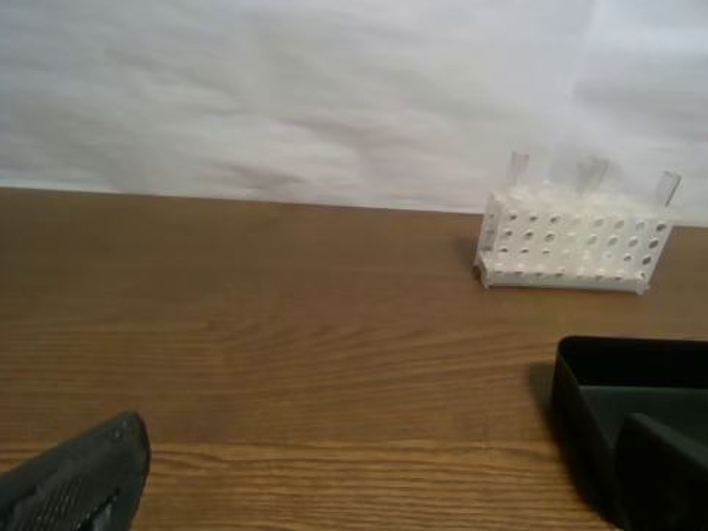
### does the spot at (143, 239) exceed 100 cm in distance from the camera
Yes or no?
No.

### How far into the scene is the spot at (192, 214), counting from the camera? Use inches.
It's about 22.8 in away.

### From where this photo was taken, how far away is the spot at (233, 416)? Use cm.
It's 32.0 cm away.

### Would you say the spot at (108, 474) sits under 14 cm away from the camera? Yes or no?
Yes.

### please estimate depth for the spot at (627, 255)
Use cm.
Looks like 46.7 cm.

